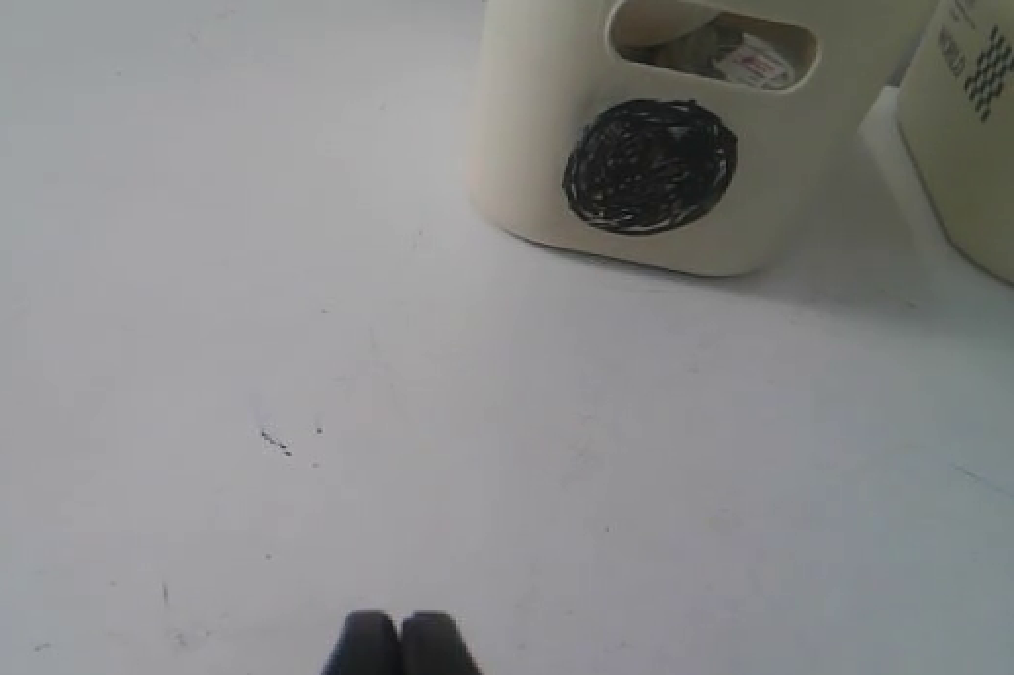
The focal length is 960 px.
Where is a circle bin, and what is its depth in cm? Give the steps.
Pixel: (650, 165)
Edge pixels: (474, 137), (848, 137)
Size in the image = 848 - 474 = 374 px
Physical size ≈ 13.8 cm
Distance from the camera = focal length × physical size / size in the image = 960 × 13.8 / 374 = 35.4 cm
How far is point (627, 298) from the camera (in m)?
0.410
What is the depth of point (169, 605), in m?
0.255
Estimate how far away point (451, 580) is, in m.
0.278
